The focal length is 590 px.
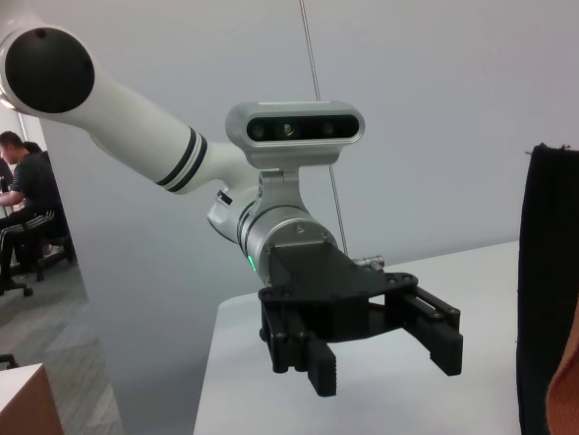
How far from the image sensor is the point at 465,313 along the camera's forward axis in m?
0.638

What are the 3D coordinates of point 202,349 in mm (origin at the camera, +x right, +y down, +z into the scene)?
(-132, 202, 912)

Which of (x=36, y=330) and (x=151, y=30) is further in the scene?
(x=36, y=330)

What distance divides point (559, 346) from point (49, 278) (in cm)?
399.4

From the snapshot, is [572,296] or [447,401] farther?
[447,401]

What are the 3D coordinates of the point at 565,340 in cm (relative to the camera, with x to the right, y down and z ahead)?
(12.6, 5.6, 27.2)

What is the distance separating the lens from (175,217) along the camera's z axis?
869 millimetres

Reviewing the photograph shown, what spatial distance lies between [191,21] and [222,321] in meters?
0.405

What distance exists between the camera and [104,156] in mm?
850

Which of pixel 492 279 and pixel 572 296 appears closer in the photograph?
pixel 572 296

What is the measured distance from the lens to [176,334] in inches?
35.67

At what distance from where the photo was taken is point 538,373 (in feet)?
0.938

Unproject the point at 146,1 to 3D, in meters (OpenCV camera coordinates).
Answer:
(-0.191, -0.289, 0.808)

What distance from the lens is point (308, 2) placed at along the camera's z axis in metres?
0.812

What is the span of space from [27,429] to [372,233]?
2.428ft

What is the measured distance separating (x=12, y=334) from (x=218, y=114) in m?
2.455

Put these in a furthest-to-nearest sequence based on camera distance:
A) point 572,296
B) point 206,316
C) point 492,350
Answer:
1. point 206,316
2. point 492,350
3. point 572,296

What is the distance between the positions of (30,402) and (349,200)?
0.722 m

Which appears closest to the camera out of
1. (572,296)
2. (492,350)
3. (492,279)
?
(572,296)

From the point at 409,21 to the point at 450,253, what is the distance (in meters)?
0.338

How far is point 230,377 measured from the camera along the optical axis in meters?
0.594

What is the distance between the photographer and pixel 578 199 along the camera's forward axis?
0.273m

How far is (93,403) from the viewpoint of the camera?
1958 millimetres
